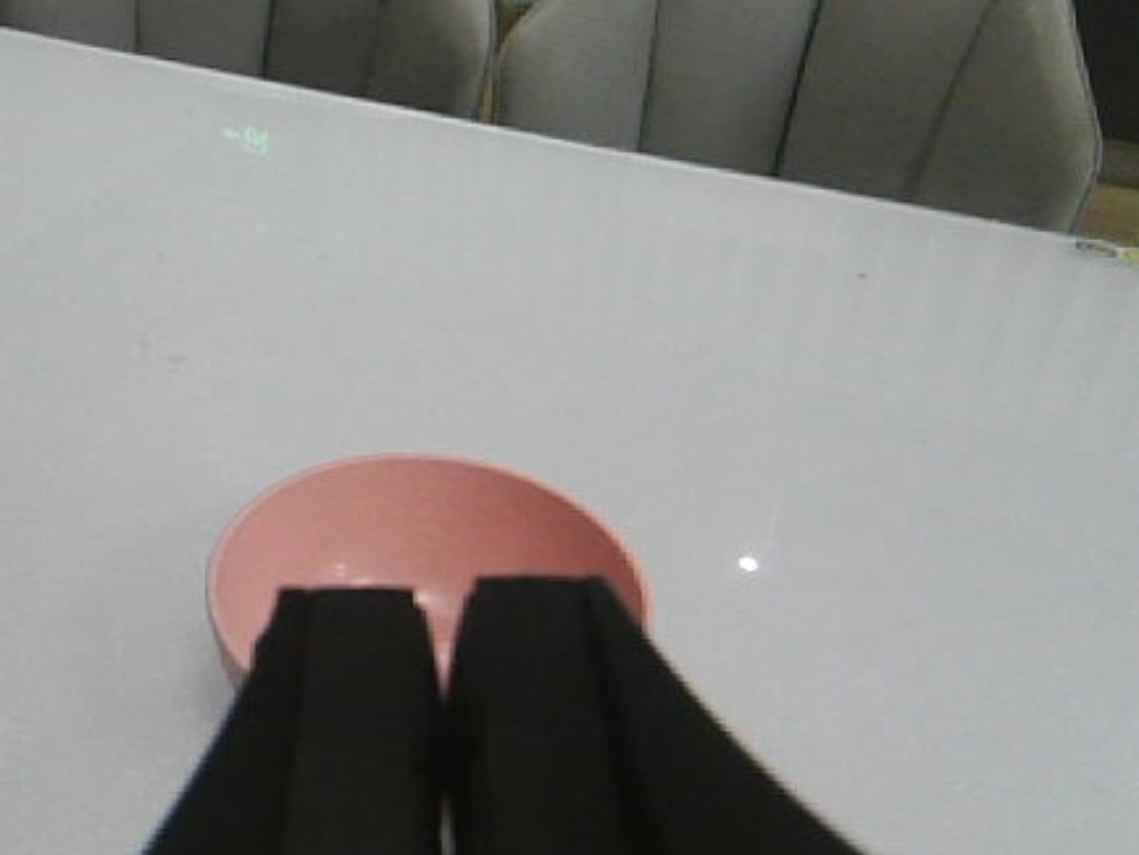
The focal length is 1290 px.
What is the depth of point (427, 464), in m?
0.455
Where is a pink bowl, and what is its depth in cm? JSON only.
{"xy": [424, 522], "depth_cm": 43.6}
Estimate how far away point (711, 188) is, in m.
0.855
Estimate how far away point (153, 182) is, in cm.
79.1
